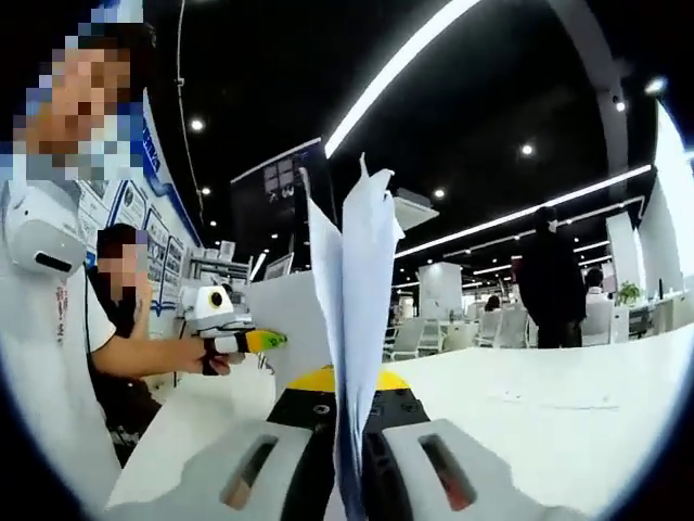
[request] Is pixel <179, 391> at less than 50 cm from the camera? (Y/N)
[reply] Y
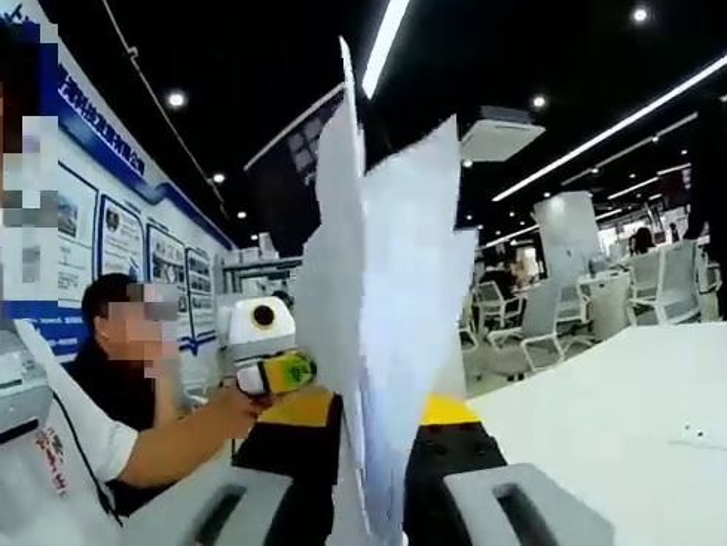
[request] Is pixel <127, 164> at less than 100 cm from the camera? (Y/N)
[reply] N
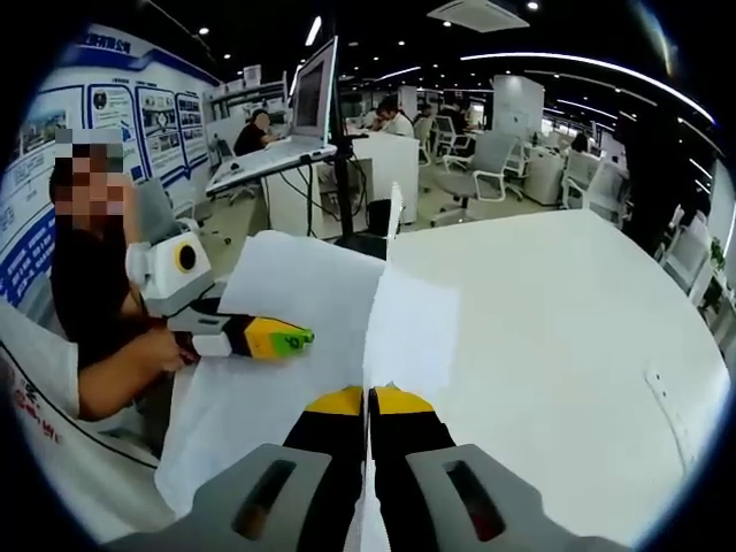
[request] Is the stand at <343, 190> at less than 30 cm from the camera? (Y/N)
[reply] N
